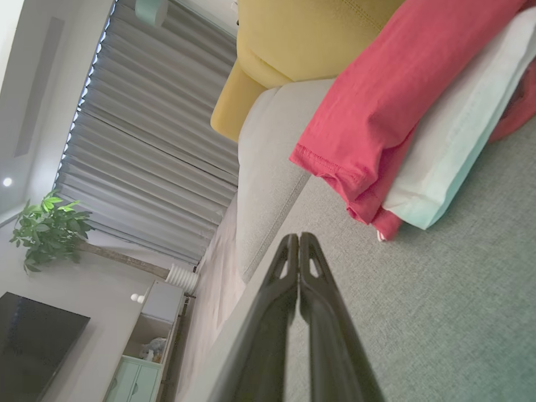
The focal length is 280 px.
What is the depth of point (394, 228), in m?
0.18
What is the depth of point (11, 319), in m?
2.16
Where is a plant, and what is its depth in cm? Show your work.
Location: (48, 229)
Edges: (33, 271), (63, 203)
Apparent span = √((63 − 33)² + (271 − 203)²) = 74 px
Physical span ≈ 74.5 cm
Distance = focal length × physical span / apparent span = 280 × 74.5 / 74 = 281.9 cm
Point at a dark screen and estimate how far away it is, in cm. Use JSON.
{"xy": [5, 344], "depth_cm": 198.5}
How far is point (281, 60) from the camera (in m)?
1.15
